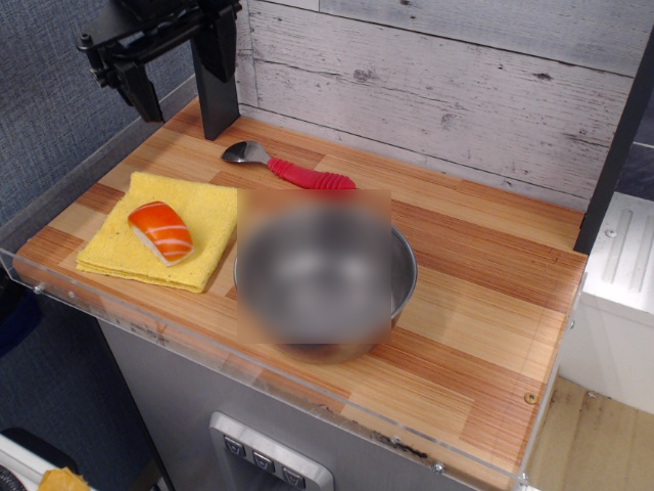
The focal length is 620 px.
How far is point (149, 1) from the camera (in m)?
0.33
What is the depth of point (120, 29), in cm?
33.6
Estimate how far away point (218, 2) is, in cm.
37.0
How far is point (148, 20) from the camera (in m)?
0.34
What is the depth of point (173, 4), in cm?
34.1
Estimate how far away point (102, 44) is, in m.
0.33
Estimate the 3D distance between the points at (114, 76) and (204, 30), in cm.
6.3
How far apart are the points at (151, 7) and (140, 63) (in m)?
0.03
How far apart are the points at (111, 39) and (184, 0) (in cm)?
4.6
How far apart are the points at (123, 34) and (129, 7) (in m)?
0.02
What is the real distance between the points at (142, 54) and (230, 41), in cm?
5.6
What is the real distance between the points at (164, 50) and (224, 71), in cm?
4.6
